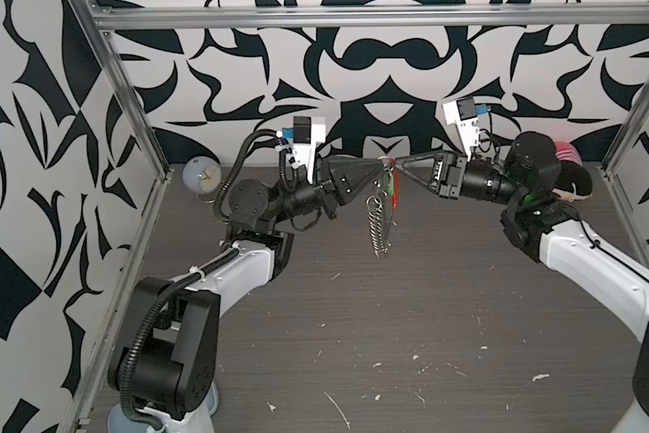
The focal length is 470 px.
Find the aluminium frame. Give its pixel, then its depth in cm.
(111, 16), 95.1 cm
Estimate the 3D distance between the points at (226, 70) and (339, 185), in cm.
53.0
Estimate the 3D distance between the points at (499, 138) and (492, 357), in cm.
57.7
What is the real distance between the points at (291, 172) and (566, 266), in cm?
39.8
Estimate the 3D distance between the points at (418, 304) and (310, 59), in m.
0.585
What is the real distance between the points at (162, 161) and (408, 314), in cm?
77.4
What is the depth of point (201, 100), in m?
1.143
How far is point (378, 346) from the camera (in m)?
0.926
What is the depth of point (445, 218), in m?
0.676
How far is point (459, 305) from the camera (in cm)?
98.4
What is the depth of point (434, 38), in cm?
102.7
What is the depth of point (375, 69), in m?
1.075
